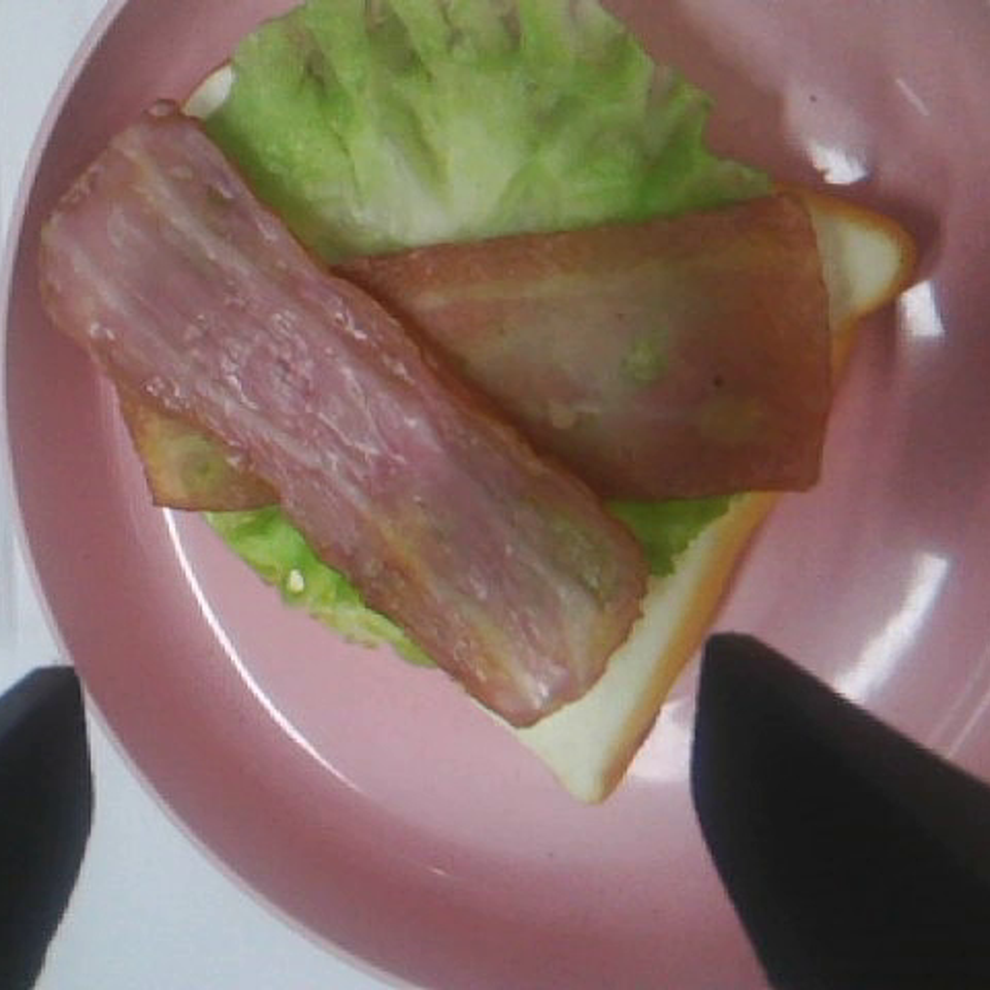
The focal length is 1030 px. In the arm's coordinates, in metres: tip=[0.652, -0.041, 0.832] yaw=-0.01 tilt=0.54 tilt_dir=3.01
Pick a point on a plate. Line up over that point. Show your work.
Plate: pixel (337, 774)
Where the gripper would land: (537, 566)
Offset right in the image ~ -0.050 m
Offset up in the image ~ -0.071 m
Image right, in the arm's axes = (cos(yaw), sin(yaw)) = (cos(-0.01), sin(-0.01)) = (1.000, -0.010)
Image up, in the arm's axes = (-sin(yaw), cos(yaw)) = (0.010, 1.000)
Move = offset right * image right + offset up * image up = -0.050 * (1.000, -0.010) + (-0.071) * (0.010, 1.000) = (-0.051, -0.070) m
Target = tip + move = (0.652, -0.041) + (-0.051, -0.070) = (0.601, -0.111) m
Distance to move = sqrt((-0.051)**2 + (-0.070)**2) = 0.087 m
Lined up already (within 0.02 m)? 0.087 >= 0.02, so no
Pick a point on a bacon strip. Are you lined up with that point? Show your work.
Bacon strip: pixel (483, 547)
Where the gripper would land: (537, 566)
Offset right in the image ~ -0.009 m
Offset up in the image ~ 0.001 m
Image right, in the arm's axes = (cos(yaw), sin(yaw)) = (cos(-0.01), sin(-0.01)) = (1.000, -0.010)
Image up, in the arm's axes = (-sin(yaw), cos(yaw)) = (0.010, 1.000)
Move = offset right * image right + offset up * image up = -0.009 * (1.000, -0.010) + 0.001 * (0.010, 1.000) = (-0.009, 0.001) m
Target = tip + move = (0.652, -0.041) + (-0.009, 0.001) = (0.643, -0.040) m
Distance to move = sqrt((-0.009)**2 + 0.001**2) = 0.009 m
Lined up (within 0.02 m)? 0.009 < 0.02, so yes
